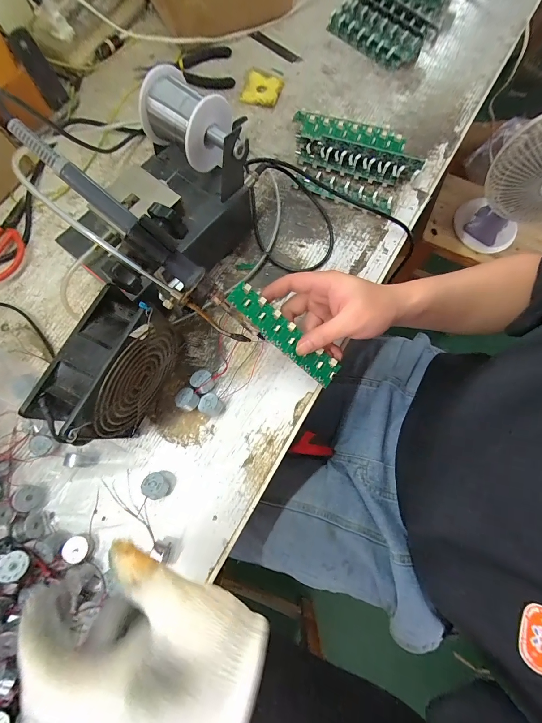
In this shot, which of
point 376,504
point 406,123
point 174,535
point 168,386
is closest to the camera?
point 174,535

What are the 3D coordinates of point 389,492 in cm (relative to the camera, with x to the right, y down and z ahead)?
(16.0, 17.7, 40.8)

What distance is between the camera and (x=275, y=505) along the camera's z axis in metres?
0.394

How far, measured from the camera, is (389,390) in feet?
1.427

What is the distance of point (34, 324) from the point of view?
14.19 inches

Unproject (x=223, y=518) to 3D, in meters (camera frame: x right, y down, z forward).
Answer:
(-0.049, 0.162, 0.312)

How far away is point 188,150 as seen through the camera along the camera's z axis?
11.52 inches

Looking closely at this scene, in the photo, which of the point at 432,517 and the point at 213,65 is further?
the point at 213,65

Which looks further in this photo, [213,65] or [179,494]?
[213,65]

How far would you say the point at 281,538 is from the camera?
1.264 ft

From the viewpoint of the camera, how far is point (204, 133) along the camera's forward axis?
0.289 m

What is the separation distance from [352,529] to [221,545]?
17.5 cm

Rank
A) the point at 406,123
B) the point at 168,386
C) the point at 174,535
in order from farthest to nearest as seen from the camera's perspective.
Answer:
the point at 406,123 → the point at 168,386 → the point at 174,535

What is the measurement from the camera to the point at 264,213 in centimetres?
40.3

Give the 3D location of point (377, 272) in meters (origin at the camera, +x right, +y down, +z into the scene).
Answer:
(0.135, -0.113, 0.383)

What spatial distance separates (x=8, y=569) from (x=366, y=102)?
0.685 meters

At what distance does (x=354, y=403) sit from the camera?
46.7cm

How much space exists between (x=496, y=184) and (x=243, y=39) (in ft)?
1.654

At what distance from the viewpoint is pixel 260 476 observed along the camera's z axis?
32.2 centimetres

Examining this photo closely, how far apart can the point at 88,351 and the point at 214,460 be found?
16.7 cm

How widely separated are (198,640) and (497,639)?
23.4 centimetres

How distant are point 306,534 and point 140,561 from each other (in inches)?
9.92

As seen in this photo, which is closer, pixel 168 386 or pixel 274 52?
pixel 168 386
